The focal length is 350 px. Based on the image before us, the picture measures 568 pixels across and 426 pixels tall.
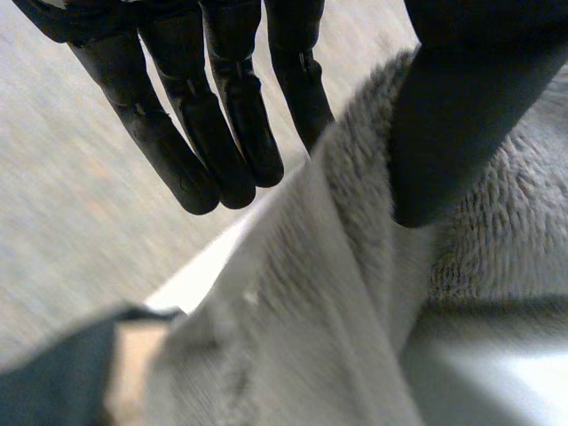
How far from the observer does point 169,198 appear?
525 mm

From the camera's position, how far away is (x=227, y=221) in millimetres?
566
